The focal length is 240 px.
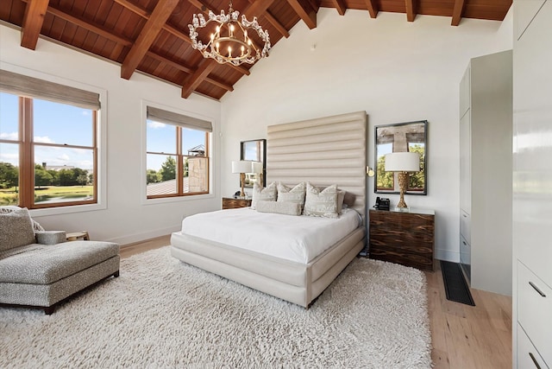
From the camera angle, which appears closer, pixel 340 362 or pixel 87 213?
pixel 340 362

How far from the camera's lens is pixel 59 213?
3539 mm

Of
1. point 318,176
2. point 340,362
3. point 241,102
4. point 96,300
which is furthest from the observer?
point 241,102

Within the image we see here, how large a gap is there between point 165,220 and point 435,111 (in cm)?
523

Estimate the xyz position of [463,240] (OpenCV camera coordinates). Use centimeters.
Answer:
(243, 72, 305)

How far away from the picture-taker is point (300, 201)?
377cm

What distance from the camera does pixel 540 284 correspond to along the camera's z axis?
1096 millimetres

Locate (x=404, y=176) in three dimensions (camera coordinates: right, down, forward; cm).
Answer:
(188, -11, 347)

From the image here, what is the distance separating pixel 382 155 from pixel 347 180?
681 mm

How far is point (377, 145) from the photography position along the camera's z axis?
3.87 m

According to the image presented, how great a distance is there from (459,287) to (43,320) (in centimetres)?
409

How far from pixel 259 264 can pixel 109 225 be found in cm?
320

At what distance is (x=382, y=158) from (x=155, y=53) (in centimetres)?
441

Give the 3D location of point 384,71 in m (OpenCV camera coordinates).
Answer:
(1.78, -1.86, 3.89)

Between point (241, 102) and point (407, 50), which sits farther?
point (241, 102)

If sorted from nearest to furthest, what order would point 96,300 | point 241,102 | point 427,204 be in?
1. point 96,300
2. point 427,204
3. point 241,102

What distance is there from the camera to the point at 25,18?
120 inches

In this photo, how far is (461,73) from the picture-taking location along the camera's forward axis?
11.0 ft

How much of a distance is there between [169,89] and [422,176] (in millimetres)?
5033

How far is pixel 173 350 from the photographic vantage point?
1681 mm

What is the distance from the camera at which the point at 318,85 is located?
453 cm

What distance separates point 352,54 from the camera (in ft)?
13.7

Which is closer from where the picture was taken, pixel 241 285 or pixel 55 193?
pixel 241 285
